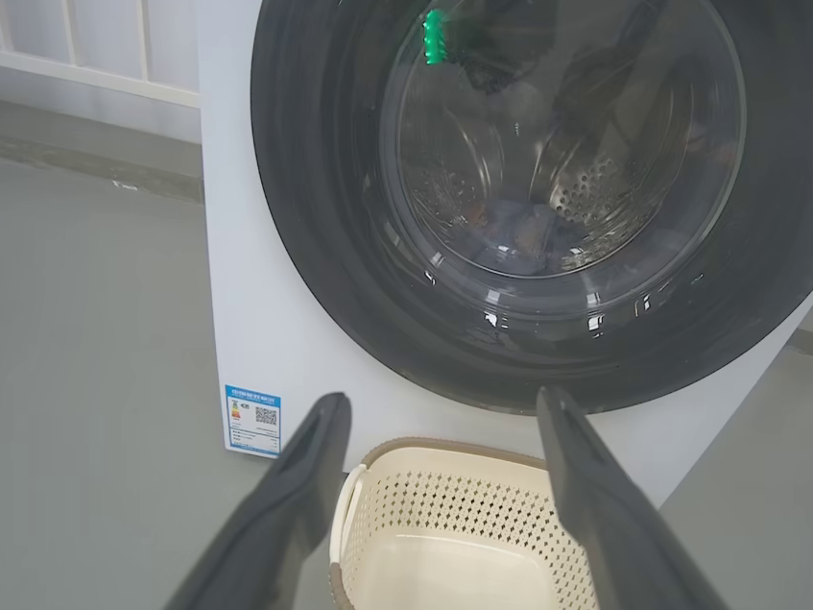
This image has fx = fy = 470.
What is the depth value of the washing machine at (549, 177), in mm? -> 406 millimetres.
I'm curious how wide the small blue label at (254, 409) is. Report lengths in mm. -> 65 millimetres.
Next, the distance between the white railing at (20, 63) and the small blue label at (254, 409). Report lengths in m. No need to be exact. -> 0.96 metres.
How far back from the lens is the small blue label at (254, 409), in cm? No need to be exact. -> 54 centimetres.
